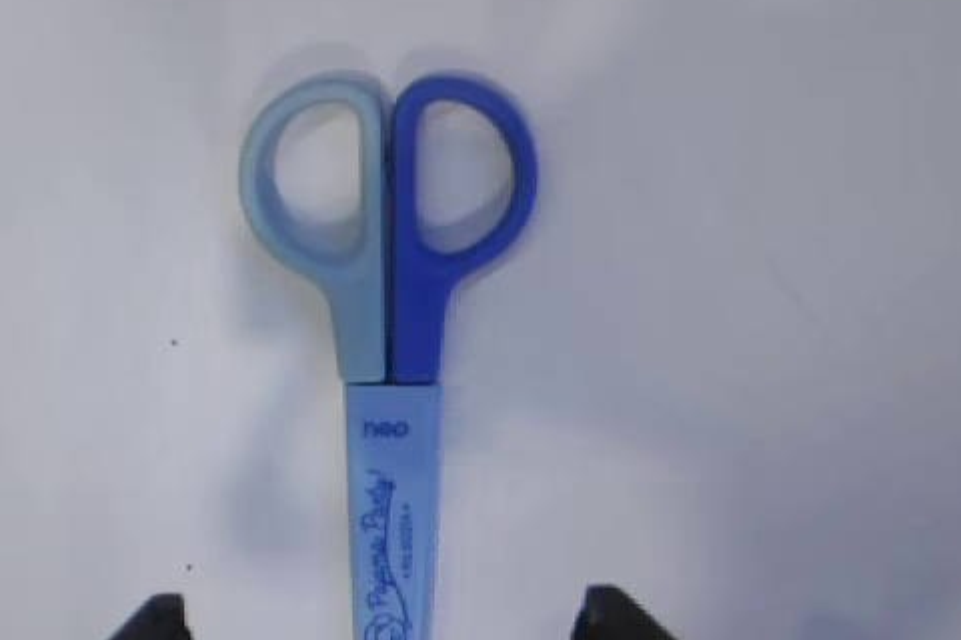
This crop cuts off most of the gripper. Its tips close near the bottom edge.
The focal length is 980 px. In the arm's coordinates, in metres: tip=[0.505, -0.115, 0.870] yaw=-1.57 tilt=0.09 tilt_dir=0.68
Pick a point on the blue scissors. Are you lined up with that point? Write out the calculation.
Blue scissors: pixel (387, 289)
Where the gripper would land: (388, 412)
Offset right in the image ≈ 0.000 m
Offset up in the image ≈ 0.022 m
Image right, in the arm's axes = (cos(yaw), sin(yaw)) = (cos(-1.57), sin(-1.57)) = (0.001, -1.000)
Image up, in the arm's axes = (-sin(yaw), cos(yaw)) = (1.000, 0.001)
Move = offset right * image right + offset up * image up = 0.000 * (0.001, -1.000) + 0.022 * (1.000, 0.001) = (0.022, 0.000) m
Goal = tip + move = (0.505, -0.115) + (0.022, 0.000) = (0.527, -0.115) m
Length of the move = sqrt(0.022^2 + 0.000^2) = 0.022 m
Lined up (within 0.02 m)? 0.022 >= 0.02, so no
